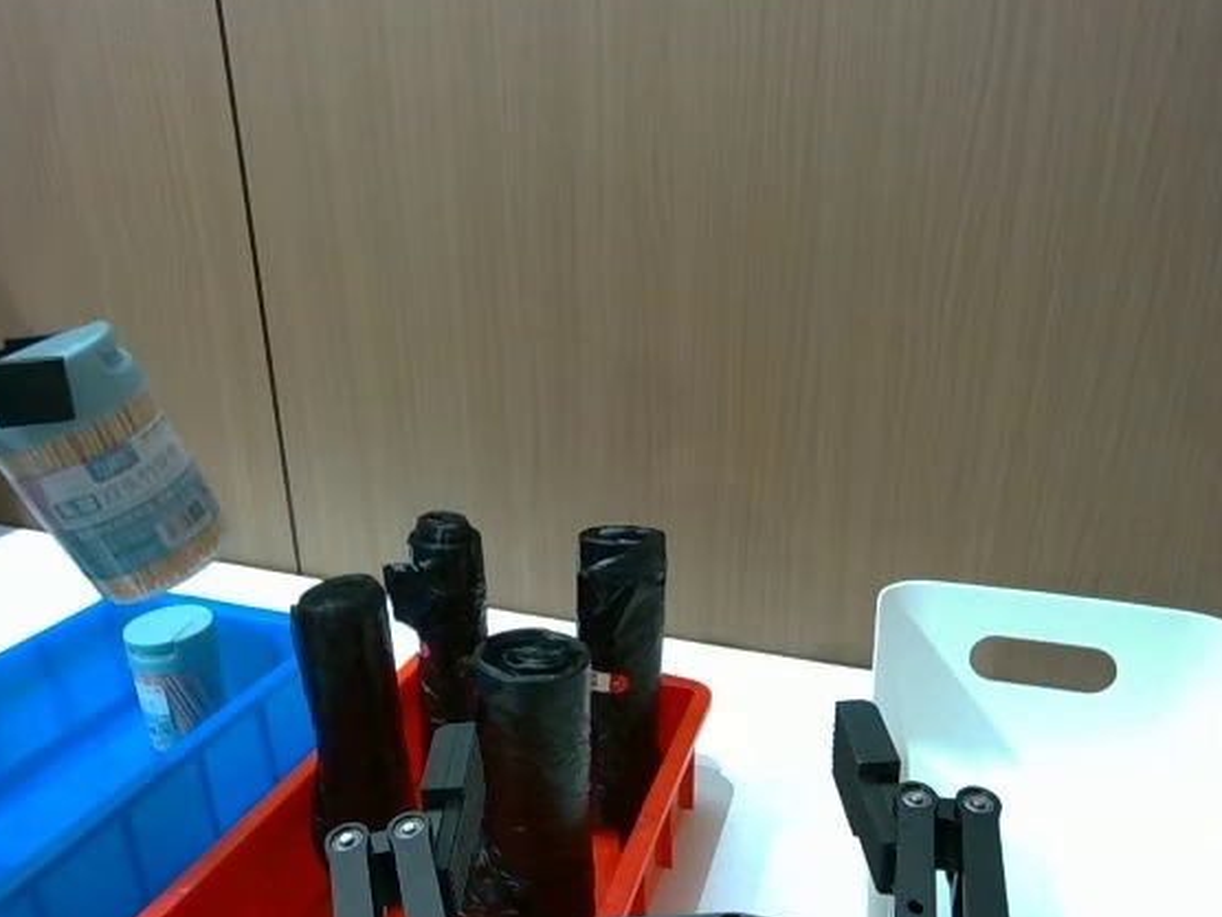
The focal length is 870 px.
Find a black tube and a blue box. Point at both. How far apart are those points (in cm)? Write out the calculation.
Black tube: at (341, 614), depth ≈ 37.0 cm
Blue box: at (53, 698), depth ≈ 52.4 cm
Gap in the image plane ≈ 24.3 cm
Depth gap = 52.4 − 37.0 = 15.4 cm
Straight-line distance = √(gap in the image plane² + depth gap²) = √(24.3² + 15.4²) = 28.8 cm
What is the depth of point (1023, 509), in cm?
55.1
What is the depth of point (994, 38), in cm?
47.4
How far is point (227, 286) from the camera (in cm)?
68.4
